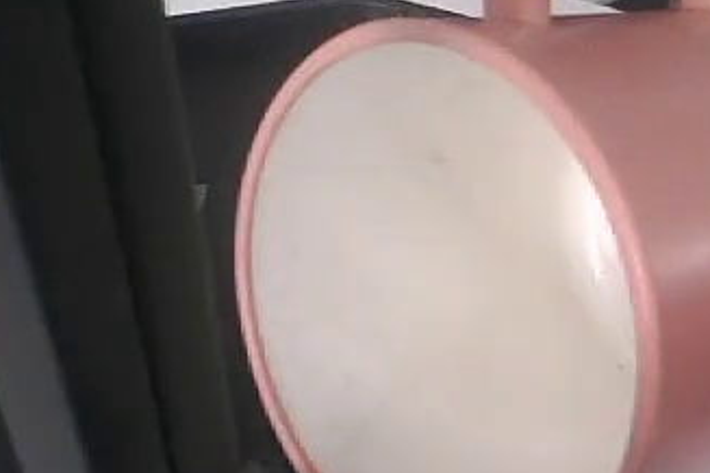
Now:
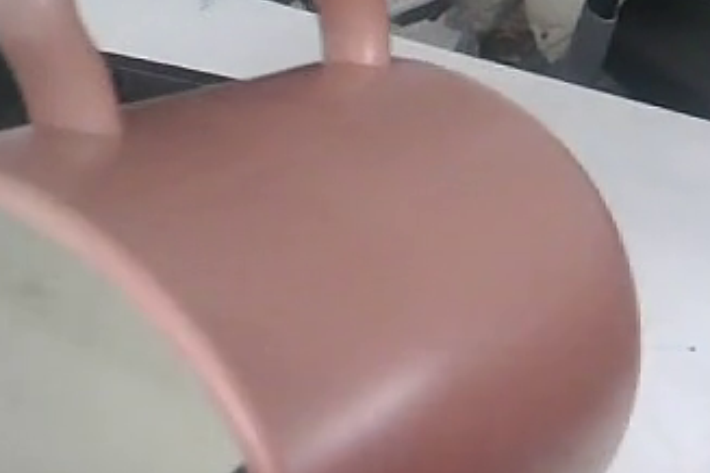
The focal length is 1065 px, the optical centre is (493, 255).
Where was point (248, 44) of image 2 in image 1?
hidden
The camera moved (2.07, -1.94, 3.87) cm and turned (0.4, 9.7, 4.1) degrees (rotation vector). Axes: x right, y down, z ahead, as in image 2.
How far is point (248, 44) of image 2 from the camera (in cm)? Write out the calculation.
Match in image 1: hidden, so can't triangulate
Depth ≈ 67.0 cm
